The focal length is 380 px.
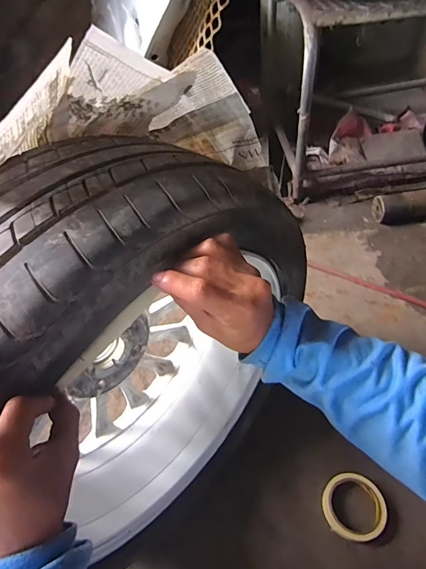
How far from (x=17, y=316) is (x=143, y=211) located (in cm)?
11.1

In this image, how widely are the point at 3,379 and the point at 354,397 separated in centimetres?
26.6

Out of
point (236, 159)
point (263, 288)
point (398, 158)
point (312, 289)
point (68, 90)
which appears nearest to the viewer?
point (263, 288)

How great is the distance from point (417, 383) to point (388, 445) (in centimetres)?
6.3

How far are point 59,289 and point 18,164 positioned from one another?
0.148 m

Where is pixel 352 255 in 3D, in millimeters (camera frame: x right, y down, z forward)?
(390, -80, 1063)

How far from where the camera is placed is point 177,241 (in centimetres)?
30.1

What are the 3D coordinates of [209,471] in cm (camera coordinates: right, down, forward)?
(-0.6, 34.6, 71.0)

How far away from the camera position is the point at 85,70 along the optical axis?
337mm

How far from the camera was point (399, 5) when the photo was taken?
0.874 m

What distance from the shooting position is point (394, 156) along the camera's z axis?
125.3cm

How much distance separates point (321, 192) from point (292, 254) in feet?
2.628

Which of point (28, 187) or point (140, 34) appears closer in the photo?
point (28, 187)

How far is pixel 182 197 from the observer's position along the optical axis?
30.4 centimetres

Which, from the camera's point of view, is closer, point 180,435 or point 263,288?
point 263,288

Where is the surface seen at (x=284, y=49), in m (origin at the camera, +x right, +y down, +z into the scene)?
(0.252, -0.821, 1.337)

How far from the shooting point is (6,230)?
269mm

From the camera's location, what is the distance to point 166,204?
294mm

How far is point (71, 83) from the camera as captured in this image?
0.343m

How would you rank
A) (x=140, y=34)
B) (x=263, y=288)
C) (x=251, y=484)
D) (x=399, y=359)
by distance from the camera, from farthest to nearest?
(x=140, y=34), (x=251, y=484), (x=399, y=359), (x=263, y=288)

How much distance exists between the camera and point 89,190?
0.290m

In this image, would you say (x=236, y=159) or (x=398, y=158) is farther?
(x=398, y=158)

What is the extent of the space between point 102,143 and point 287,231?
0.226 meters
